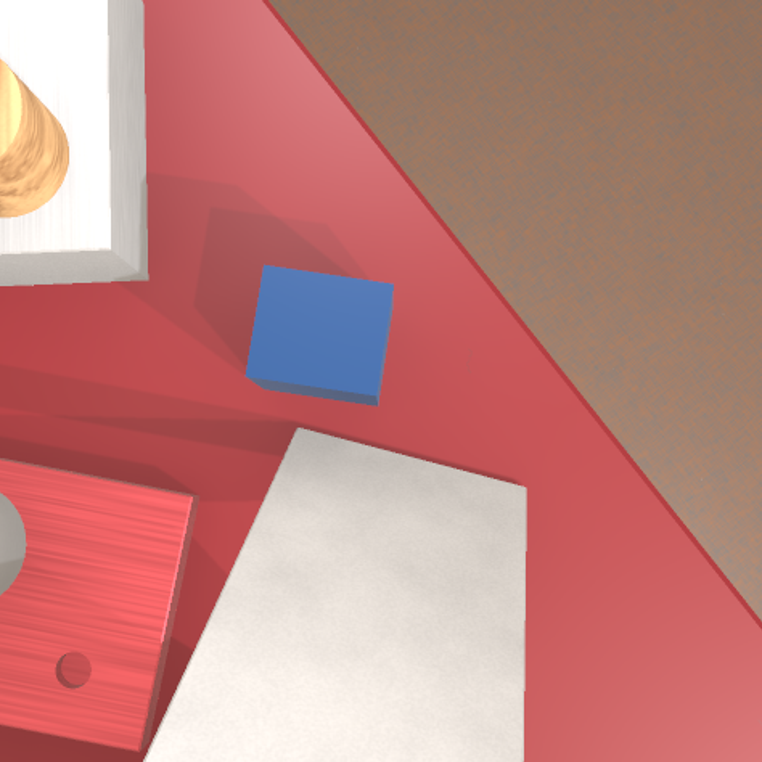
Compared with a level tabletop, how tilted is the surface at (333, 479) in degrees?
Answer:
57 degrees
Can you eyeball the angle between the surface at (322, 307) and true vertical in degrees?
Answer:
90 degrees
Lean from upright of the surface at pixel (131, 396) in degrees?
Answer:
90 degrees
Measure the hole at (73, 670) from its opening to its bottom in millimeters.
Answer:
4 millimetres
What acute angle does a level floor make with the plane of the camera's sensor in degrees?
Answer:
6 degrees
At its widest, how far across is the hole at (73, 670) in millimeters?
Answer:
10 millimetres
